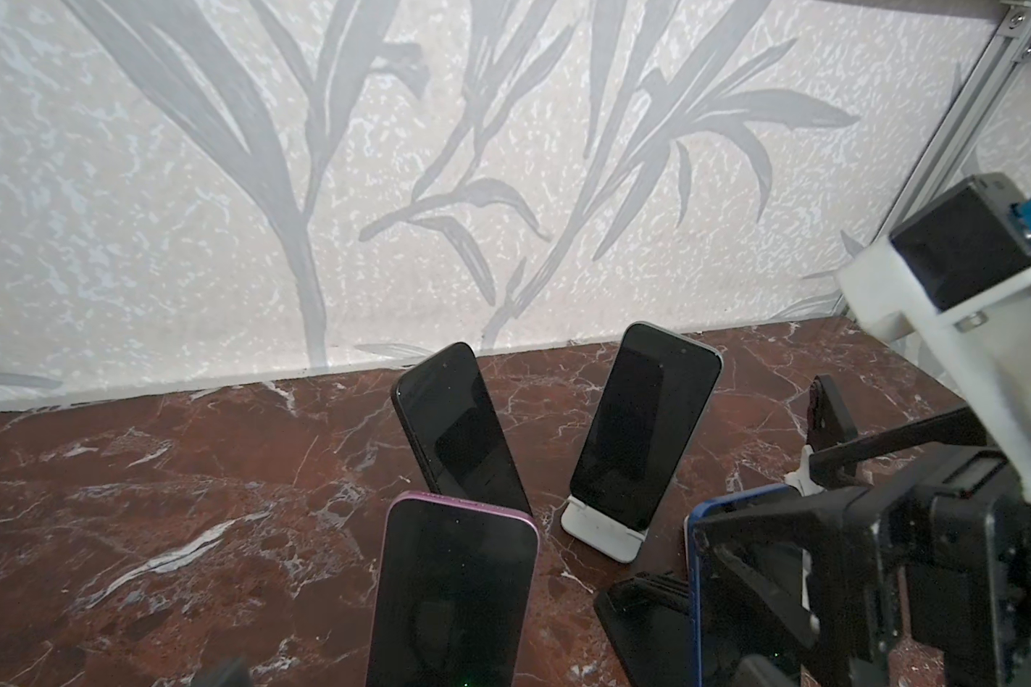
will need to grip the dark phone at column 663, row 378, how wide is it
Roughly 0.069m.
